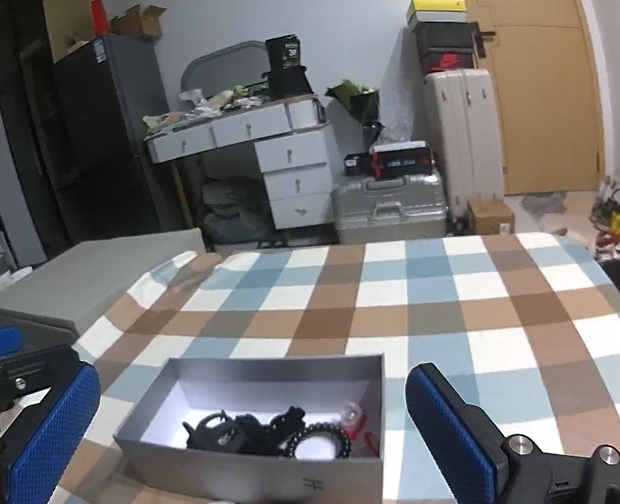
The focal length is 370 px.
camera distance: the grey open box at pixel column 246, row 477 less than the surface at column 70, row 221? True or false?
true

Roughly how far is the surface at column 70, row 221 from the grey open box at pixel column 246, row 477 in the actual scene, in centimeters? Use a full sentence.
Between the surface at column 70, row 221 and the grey open box at pixel column 246, row 477, the distance is 260.8 centimeters.

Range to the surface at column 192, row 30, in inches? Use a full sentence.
Relative to the camera, the surface at column 192, row 30 sits at a depth of 76.5 inches.

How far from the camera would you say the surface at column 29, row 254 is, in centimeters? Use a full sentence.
From where the picture was taken, the surface at column 29, row 254 is about 241.9 centimeters away.

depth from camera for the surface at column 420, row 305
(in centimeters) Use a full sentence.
In camera coordinates, the surface at column 420, row 305 has a depth of 41.9 centimeters.

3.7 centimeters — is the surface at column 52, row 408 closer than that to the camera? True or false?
false

